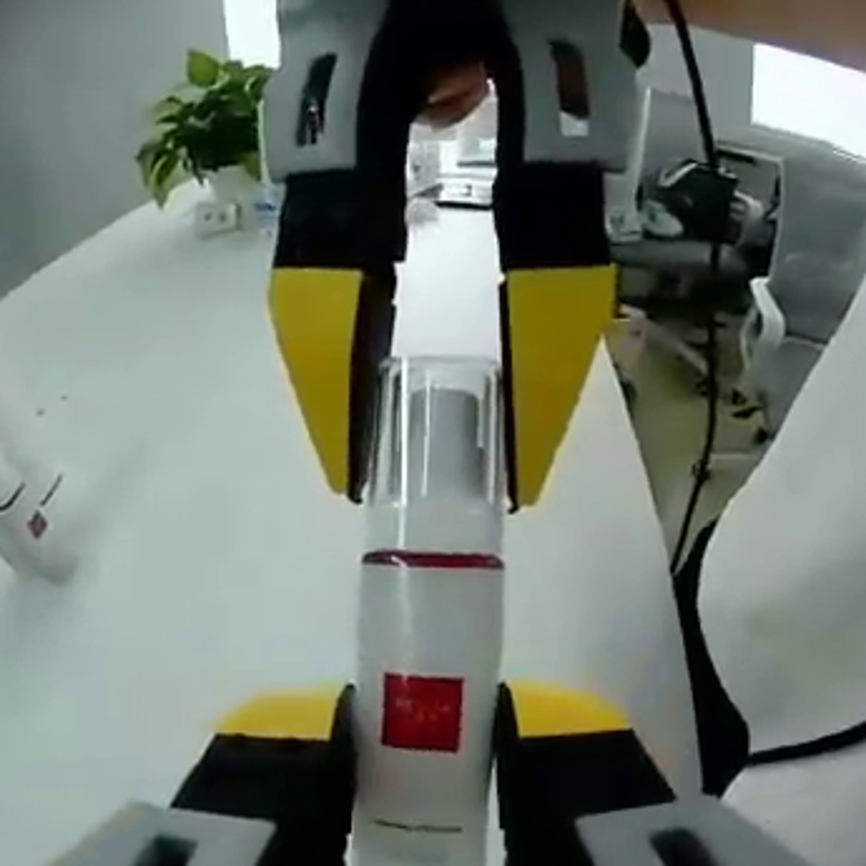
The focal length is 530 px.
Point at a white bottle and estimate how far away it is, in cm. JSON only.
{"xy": [433, 555], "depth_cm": 9.9}
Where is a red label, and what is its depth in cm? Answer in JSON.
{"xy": [422, 709], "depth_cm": 9.0}
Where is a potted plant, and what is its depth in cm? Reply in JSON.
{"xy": [204, 136], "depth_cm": 81.5}
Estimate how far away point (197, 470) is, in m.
0.401
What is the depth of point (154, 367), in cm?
53.5
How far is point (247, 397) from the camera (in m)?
0.472
